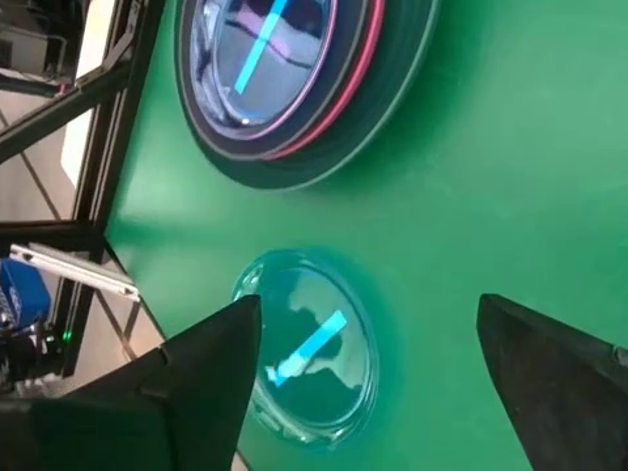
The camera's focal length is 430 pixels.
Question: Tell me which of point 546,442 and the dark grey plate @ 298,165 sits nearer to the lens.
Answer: point 546,442

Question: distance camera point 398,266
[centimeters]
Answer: roughly 27.8 cm

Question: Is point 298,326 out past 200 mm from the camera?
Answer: yes

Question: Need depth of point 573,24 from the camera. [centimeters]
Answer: roughly 20.6 cm

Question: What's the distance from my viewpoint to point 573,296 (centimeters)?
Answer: roughly 21.0 cm

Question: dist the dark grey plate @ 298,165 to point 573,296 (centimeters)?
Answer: roughly 18.0 cm

